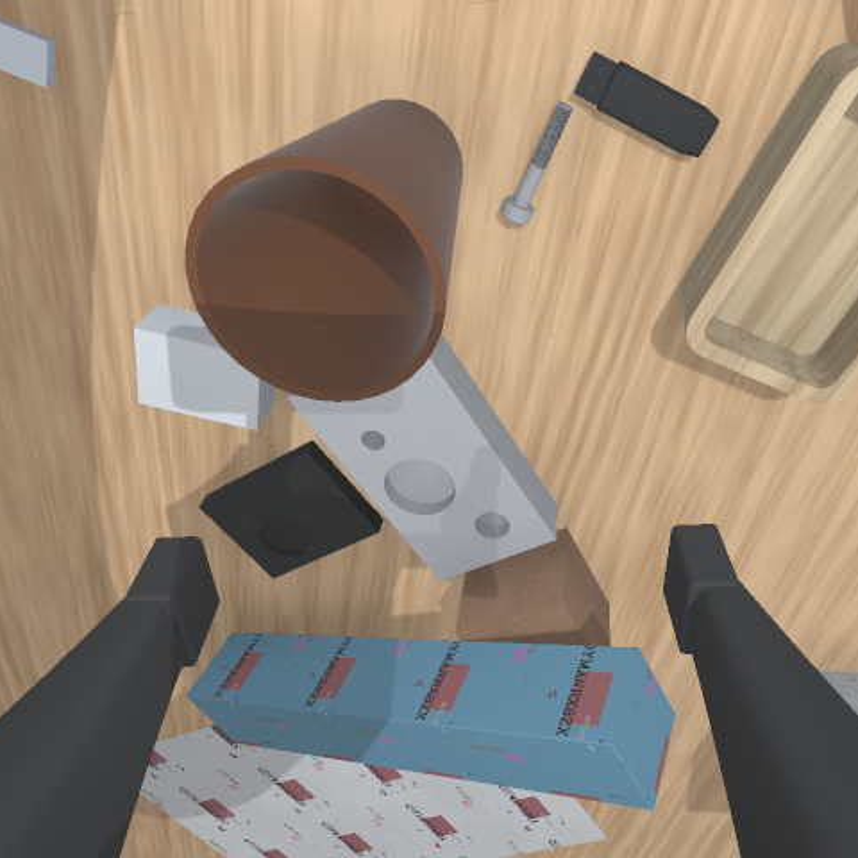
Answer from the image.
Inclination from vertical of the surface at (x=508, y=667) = 0 deg
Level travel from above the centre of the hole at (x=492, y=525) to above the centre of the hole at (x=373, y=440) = 7 cm
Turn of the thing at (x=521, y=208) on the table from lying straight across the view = 69 deg
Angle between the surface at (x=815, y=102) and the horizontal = 89 deg
